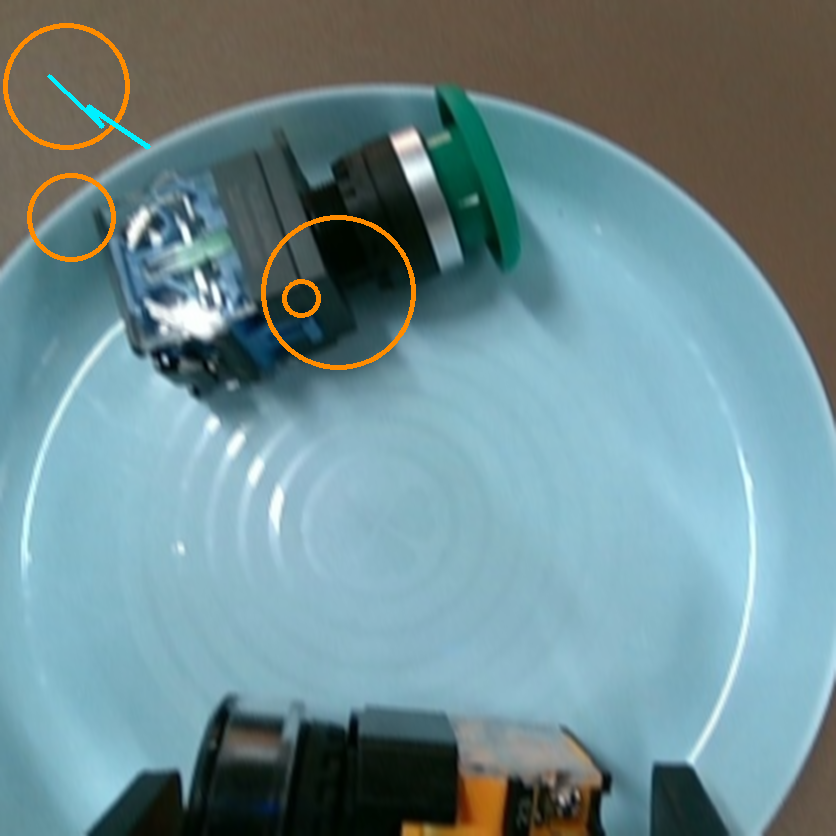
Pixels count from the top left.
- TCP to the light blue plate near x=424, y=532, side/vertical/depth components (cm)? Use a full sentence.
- The hand-frame displacement from the fingertips to the light blue plate near x=424, y=532 is 0.0 cm right, 5.0 cm up and 1.4 cm forward.
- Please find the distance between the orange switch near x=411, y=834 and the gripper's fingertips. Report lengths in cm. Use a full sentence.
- The gap from the gripper tips to the orange switch near x=411, y=834 is around 4.0 cm.
